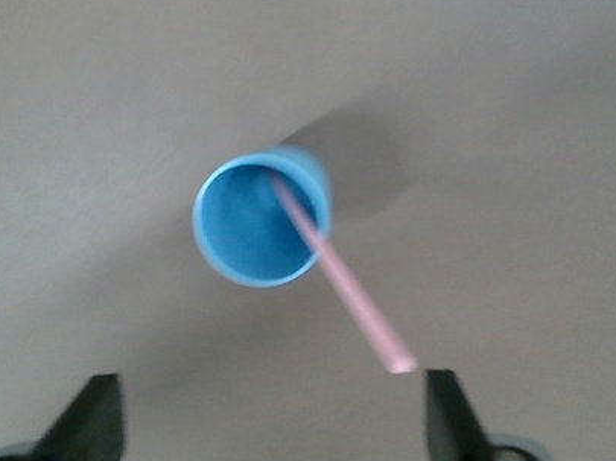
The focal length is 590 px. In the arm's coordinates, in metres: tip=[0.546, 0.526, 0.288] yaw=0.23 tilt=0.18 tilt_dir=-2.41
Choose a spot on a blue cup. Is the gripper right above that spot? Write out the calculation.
Blue cup: at (236, 239)
Where the gripper would land: (356, 179)
Error right in the picture ≈ -0.072 m
Error up in the picture ≈ -0.027 m
Picture right, in the arm's axes = (cos(yaw), sin(yaw)) = (cos(0.23), sin(0.23)) = (0.974, 0.228)
Picture up, in the arm's axes = (-sin(yaw), cos(yaw)) = (-0.228, 0.974)
Move = error right · picture right + error up · picture up = -0.072 · (0.974, 0.228) + (-0.027) · (-0.228, 0.974) = (-0.064, -0.043) m
Target = tip + move = (0.546, 0.526) + (-0.064, -0.043) = (0.482, 0.483) m
Distance to move = √((-0.064)² + (-0.043)²) = 0.077 m
Lined up (within 0.02 m)? 0.077 ≥ 0.02, so no
